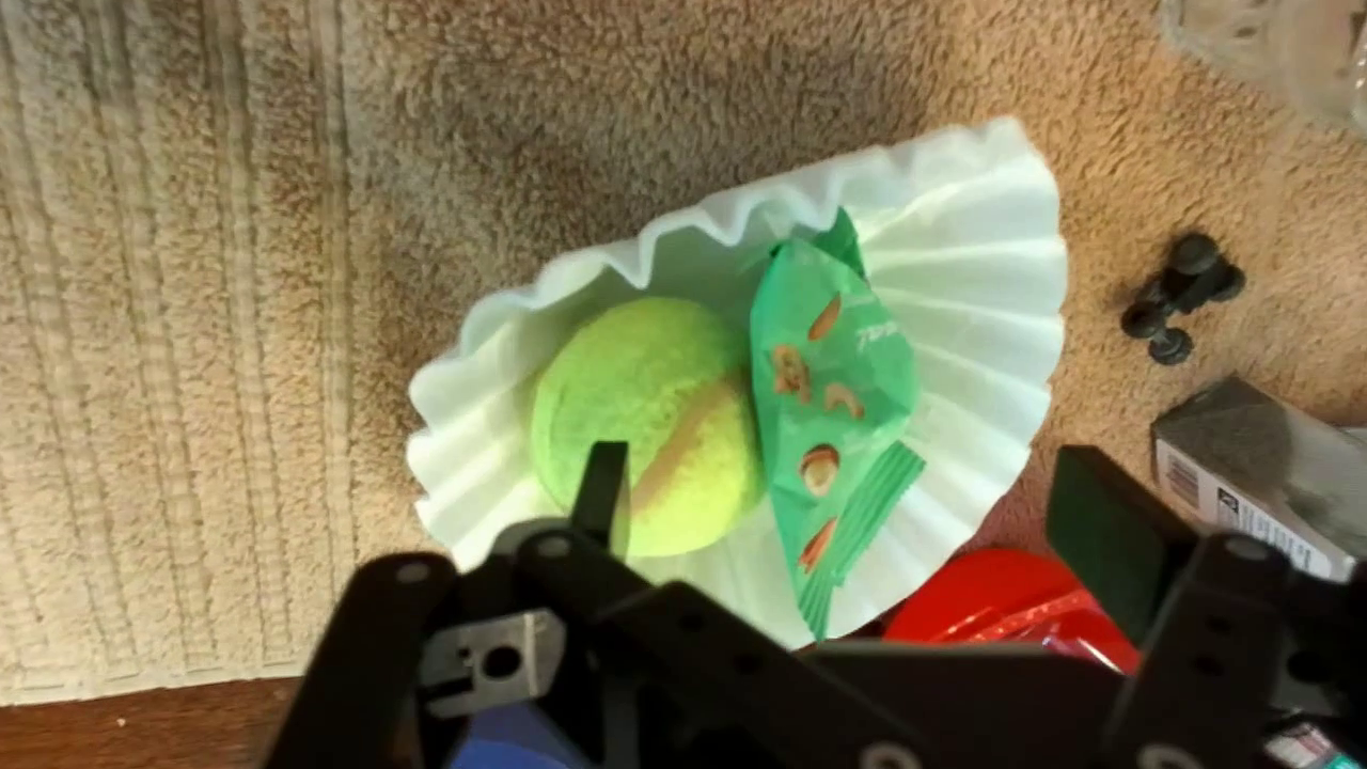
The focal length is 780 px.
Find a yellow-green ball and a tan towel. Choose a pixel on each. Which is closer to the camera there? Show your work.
Yellow-green ball: pixel (650, 386), depth ≈ 17.0 cm
Tan towel: pixel (1105, 171), depth ≈ 23.5 cm
Compare the depths: 17.0 < 23.5
Closer to the camera: yellow-green ball
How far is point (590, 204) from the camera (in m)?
0.194
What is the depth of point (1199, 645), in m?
0.087
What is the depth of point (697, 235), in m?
0.164
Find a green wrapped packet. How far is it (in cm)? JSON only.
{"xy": [822, 375], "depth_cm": 17.4}
